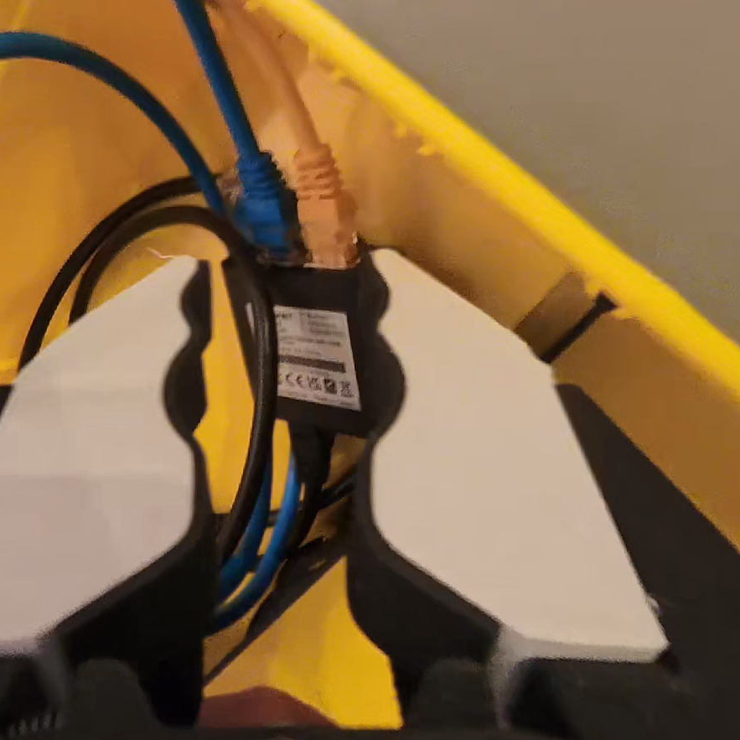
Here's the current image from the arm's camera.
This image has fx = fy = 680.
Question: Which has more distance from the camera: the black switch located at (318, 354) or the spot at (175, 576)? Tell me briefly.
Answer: Farther: the black switch located at (318, 354)

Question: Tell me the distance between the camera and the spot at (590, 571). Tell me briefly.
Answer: About 7.3 cm from the camera.

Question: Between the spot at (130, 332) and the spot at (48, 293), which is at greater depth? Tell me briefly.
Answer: That's the spot at (48, 293).

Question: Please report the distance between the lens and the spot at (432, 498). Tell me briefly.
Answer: 7.9 cm or so.

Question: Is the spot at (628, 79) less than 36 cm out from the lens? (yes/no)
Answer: yes

